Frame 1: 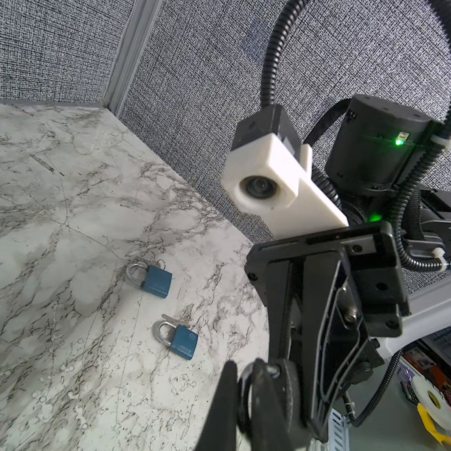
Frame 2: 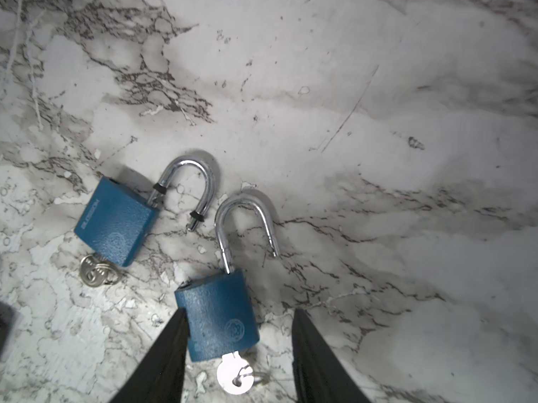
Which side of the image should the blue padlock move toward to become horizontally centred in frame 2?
right
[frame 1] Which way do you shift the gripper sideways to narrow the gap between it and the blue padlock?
left
